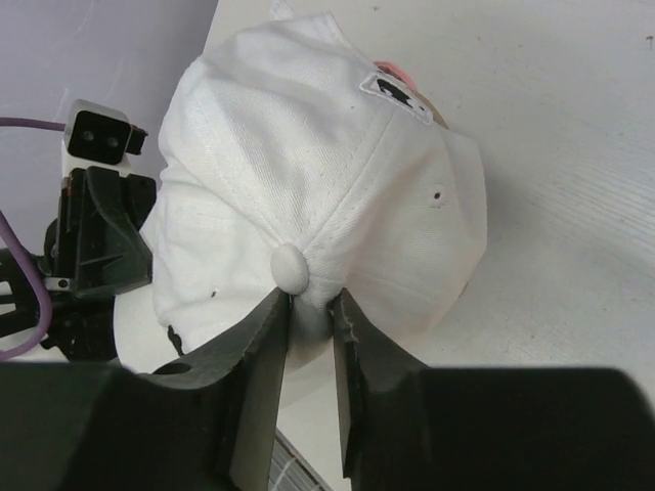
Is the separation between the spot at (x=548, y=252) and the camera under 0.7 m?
Yes.

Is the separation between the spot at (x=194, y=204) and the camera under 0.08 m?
No.

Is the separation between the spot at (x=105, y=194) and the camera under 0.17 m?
No.

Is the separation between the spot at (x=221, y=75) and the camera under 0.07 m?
No.

